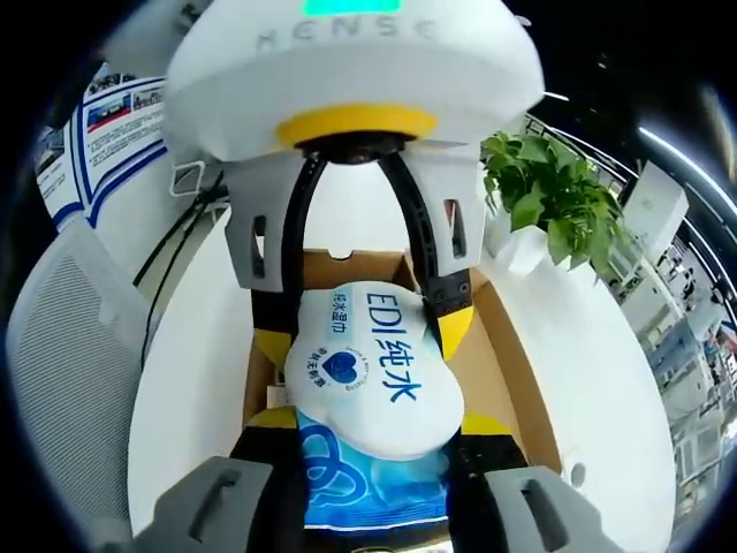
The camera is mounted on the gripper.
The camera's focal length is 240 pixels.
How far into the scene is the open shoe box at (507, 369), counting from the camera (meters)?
0.283 m.
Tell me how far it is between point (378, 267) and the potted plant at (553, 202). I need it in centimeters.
33.5 cm.
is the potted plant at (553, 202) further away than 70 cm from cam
No.
